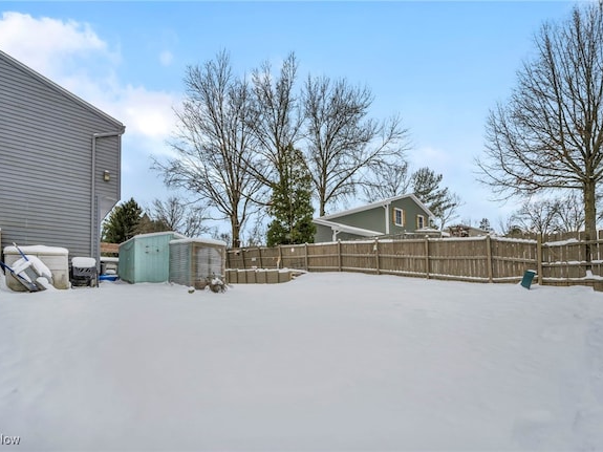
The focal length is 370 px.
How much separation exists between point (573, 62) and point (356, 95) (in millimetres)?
12587

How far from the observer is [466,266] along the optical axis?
10820mm

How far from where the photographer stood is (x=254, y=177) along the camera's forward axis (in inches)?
873

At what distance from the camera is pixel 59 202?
9405mm

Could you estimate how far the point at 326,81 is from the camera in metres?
23.7

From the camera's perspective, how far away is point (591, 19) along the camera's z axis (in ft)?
41.3

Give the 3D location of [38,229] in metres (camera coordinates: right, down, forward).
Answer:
(-6.43, 0.08, 8.98)

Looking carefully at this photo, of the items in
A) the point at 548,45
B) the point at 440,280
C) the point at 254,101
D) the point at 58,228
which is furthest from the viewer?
the point at 254,101

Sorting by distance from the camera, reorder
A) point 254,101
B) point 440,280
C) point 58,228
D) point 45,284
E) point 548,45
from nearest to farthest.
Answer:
1. point 45,284
2. point 58,228
3. point 440,280
4. point 548,45
5. point 254,101

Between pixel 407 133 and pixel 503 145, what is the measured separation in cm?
1017

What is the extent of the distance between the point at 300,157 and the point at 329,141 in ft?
17.6

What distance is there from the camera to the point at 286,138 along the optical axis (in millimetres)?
22021

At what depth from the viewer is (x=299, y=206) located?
58.0ft

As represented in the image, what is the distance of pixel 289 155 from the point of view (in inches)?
743

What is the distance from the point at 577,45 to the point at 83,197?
16.5 m

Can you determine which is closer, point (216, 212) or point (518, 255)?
point (518, 255)

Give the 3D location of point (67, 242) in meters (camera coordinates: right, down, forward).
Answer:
(-6.04, 0.43, 9.49)

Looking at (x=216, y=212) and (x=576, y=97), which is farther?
(x=216, y=212)

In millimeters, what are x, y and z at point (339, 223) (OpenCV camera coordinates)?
(2187, -124, 21546)

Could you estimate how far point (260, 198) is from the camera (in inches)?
886

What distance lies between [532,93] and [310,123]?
12808 millimetres

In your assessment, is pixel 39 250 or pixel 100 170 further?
pixel 100 170

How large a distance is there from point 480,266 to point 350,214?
12261 mm
